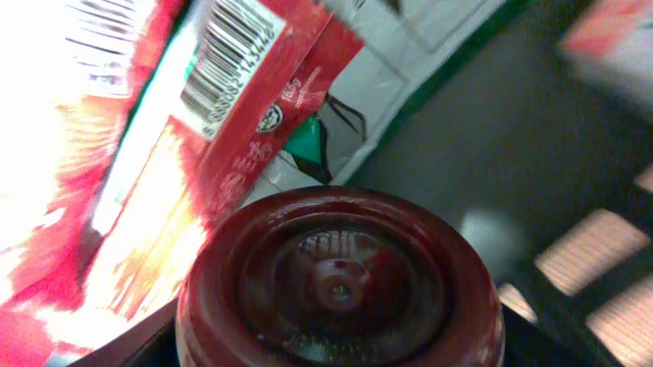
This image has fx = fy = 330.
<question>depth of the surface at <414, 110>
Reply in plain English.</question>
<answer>Depth: 92 mm.</answer>
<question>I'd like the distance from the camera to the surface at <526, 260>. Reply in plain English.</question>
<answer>Maybe 105 mm.</answer>
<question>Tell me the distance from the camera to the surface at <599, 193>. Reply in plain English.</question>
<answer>I'd estimate 94 mm.</answer>
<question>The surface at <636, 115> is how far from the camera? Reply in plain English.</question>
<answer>The depth is 83 mm.</answer>
